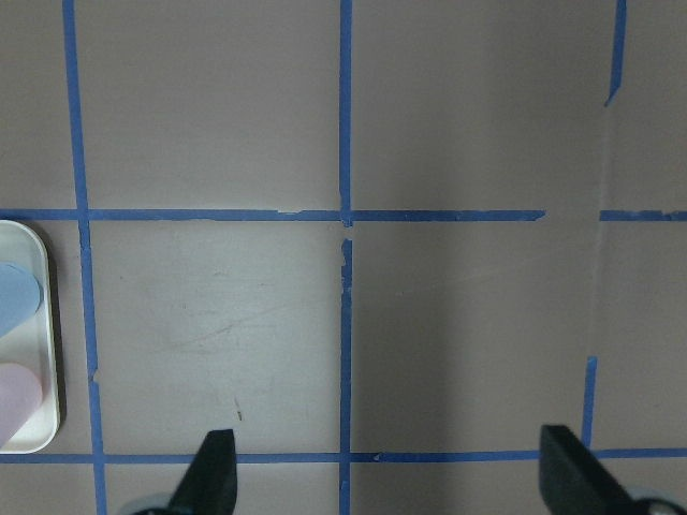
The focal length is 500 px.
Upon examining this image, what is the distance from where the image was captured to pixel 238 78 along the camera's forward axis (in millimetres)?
443

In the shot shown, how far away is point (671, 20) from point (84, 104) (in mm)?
532

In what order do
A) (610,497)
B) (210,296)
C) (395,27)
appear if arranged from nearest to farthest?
(610,497)
(395,27)
(210,296)

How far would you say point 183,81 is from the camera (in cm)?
44.2

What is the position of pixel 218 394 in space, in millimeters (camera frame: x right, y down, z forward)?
(-125, 131, 485)

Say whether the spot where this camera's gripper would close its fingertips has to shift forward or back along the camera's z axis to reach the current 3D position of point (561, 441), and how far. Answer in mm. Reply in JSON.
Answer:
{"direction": "back", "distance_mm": 27}

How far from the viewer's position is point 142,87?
442 mm

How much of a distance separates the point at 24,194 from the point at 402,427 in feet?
1.371

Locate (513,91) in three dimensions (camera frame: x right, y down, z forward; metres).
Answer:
(0.151, -0.152, 0.451)

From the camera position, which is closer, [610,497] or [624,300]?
[610,497]

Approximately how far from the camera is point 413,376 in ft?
1.597

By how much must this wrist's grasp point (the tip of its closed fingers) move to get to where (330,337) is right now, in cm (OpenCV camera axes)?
(-2.8, 1.8, 31.9)

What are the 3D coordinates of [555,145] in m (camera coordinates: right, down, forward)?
(0.192, -0.105, 0.458)

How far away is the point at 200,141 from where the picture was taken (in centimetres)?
45.0

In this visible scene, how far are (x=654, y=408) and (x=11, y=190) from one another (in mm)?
651

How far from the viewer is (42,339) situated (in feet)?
1.537

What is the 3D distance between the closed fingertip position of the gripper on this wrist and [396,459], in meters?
0.369

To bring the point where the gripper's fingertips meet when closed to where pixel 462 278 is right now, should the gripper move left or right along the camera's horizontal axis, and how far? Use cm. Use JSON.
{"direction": "right", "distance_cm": 9.8}

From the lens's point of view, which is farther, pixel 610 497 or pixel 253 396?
pixel 253 396

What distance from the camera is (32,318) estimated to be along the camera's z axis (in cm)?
46.5

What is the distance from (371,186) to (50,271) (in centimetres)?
30.9

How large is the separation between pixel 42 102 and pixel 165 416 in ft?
1.023

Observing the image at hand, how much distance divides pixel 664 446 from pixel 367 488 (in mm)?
306

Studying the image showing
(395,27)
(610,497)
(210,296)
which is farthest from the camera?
(210,296)

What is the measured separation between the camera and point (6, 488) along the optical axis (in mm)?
492

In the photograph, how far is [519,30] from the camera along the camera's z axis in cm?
44.3
